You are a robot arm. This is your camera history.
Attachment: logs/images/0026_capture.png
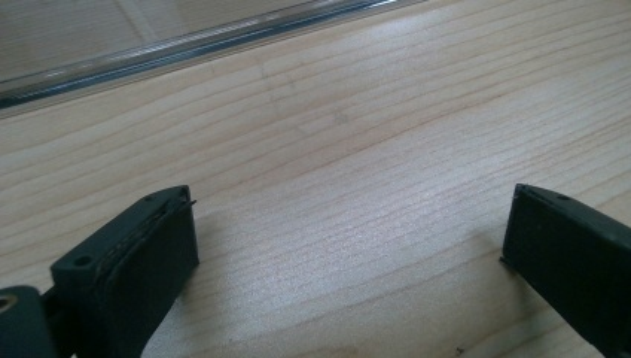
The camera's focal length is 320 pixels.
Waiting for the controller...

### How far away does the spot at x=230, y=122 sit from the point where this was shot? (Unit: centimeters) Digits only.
11.8

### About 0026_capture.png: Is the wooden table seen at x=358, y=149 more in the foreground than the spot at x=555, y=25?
Yes

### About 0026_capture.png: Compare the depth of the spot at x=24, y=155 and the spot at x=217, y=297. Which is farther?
spot at x=24, y=155

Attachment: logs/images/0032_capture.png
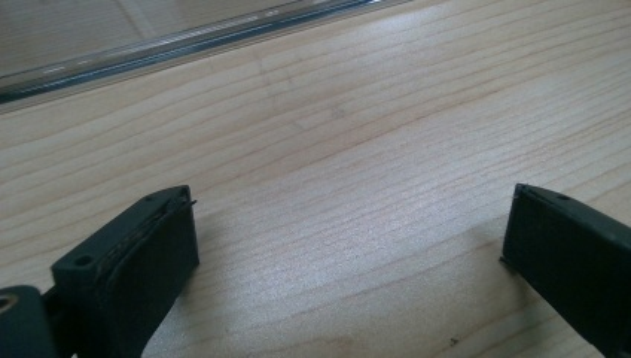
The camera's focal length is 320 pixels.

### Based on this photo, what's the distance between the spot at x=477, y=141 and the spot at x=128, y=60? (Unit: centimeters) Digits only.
14.0

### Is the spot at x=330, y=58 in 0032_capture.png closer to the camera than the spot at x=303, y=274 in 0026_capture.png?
No

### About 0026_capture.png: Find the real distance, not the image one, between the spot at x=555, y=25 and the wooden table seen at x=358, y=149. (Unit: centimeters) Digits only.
11.0

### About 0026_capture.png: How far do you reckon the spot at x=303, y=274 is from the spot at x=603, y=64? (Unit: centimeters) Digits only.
14.5

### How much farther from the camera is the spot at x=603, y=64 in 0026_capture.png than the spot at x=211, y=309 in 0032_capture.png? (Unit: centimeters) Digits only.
3.9

